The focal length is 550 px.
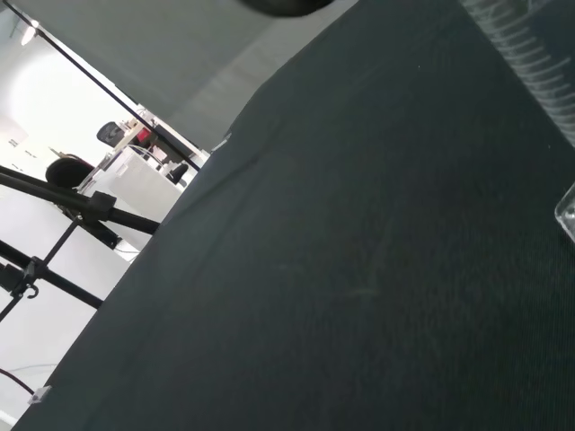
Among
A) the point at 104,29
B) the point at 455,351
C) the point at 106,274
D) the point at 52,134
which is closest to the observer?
the point at 455,351

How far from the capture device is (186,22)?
5.563 ft

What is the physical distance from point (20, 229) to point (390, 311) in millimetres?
2304

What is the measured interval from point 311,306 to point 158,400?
13.1cm

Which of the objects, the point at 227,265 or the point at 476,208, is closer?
the point at 476,208

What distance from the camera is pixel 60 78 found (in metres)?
6.63

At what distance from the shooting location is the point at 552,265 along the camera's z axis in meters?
0.17

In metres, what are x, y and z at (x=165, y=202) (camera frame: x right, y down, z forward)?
(-0.627, -0.070, 2.771)

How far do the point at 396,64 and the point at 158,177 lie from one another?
2.45m

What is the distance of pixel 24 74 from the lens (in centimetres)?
652.3

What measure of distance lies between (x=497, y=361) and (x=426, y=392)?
0.03 metres

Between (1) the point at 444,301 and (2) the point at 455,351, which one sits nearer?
(2) the point at 455,351

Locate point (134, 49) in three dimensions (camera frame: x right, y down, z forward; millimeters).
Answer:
(-541, -580, 1921)

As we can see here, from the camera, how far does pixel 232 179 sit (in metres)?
0.61

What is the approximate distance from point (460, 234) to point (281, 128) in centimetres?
39.4

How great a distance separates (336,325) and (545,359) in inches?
4.11

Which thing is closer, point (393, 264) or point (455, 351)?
point (455, 351)

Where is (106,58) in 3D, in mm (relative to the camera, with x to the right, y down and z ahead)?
(-673, -580, 2030)

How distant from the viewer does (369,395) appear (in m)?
0.20

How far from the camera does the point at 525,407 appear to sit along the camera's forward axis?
0.15m

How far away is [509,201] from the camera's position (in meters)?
0.21

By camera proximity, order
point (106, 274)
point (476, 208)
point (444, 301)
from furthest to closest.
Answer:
point (106, 274) > point (476, 208) > point (444, 301)

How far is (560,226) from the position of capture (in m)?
0.18
